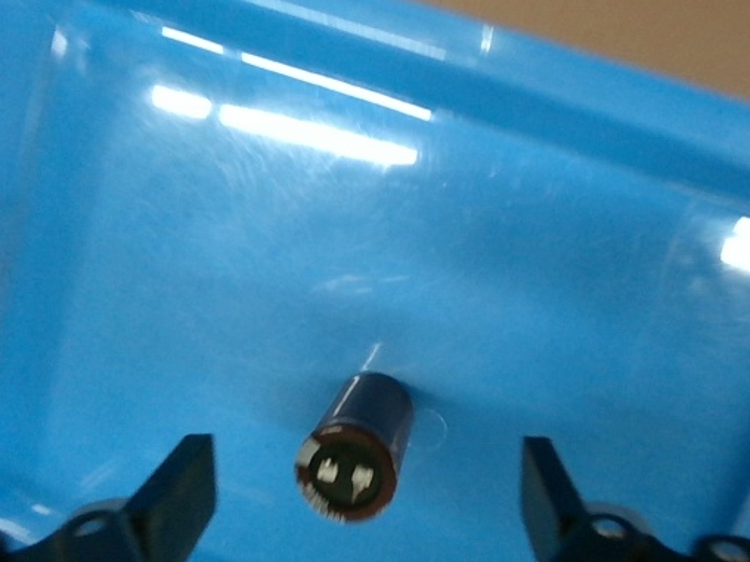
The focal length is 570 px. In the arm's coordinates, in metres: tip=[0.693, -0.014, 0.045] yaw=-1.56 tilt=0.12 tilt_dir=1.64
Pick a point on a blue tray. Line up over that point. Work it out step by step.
Blue tray: pixel (222, 266)
Going straight down, the gripper lands at: (367, 473)
Gap right in the image: about -0.060 m
Gap up in the image: about 0.055 m
Image right, in the arm's axes = (cos(yaw), sin(yaw)) = (cos(-1.56), sin(-1.56)) = (0.011, -1.000)
Image up, in the arm's axes = (-sin(yaw), cos(yaw)) = (1.000, 0.011)
Move = gap right * image right + gap up * image up = -0.060 * (0.011, -1.000) + 0.055 * (1.000, 0.011) = (0.054, 0.061) m
New position = tip + move = (0.693, -0.014) + (0.054, 0.061) = (0.747, 0.047) m
Length of the move = sqrt(0.054^2 + 0.061^2) = 0.081 m
Lined up before the move (within 0.02 m)? 0.081 >= 0.02, so no
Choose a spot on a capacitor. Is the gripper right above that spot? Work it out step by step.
Capacitor: pixel (355, 444)
Going straight down, the gripper lands at: (367, 473)
Gap right in the image: about -0.003 m
Gap up in the image: about 0.010 m
Image right, in the arm's axes = (cos(yaw), sin(yaw)) = (cos(-1.56), sin(-1.56)) = (0.011, -1.000)
Image up, in the arm's axes = (-sin(yaw), cos(yaw)) = (1.000, 0.011)
Move = gap right * image right + gap up * image up = -0.003 * (0.011, -1.000) + 0.010 * (1.000, 0.011) = (0.010, 0.003) m
New position = tip + move = (0.693, -0.014) + (0.010, 0.003) = (0.703, -0.011) m
Length of the move = sqrt(0.010^2 + 0.003^2) = 0.010 m
Lined up (within 0.02 m)? 0.010 < 0.02, so yes
